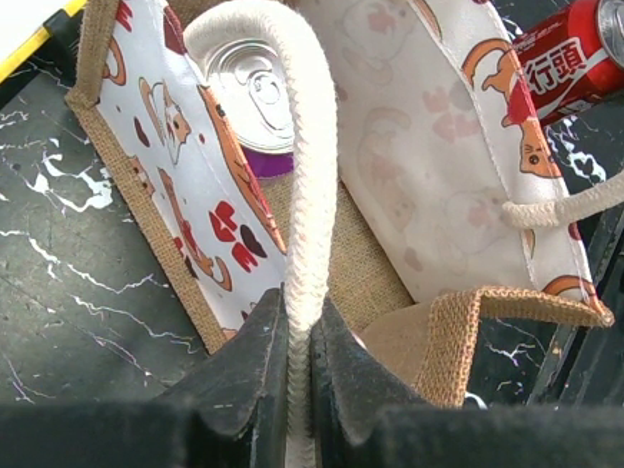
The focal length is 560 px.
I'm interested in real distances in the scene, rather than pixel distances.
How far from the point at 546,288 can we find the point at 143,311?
7.94 inches

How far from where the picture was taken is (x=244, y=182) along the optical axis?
18.1 centimetres

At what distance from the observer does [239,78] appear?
0.224 metres

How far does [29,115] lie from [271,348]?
0.253 meters

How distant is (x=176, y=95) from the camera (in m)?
0.191

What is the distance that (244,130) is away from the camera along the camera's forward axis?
0.225 m

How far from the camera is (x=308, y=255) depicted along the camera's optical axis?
0.113 metres

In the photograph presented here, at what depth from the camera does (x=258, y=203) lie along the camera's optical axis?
0.591 feet

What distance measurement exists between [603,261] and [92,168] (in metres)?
0.393

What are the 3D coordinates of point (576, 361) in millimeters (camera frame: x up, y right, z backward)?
(-98, 203, -430)

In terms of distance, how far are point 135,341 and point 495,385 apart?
0.246 metres

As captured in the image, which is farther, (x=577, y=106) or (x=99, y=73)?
(x=577, y=106)

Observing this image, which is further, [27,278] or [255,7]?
[27,278]

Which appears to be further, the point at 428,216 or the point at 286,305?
the point at 428,216

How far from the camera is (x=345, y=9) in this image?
269 millimetres

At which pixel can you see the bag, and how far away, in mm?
[432, 176], 284 mm

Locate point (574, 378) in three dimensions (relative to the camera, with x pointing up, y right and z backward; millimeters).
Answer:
(-110, 200, -426)

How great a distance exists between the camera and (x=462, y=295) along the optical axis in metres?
0.216
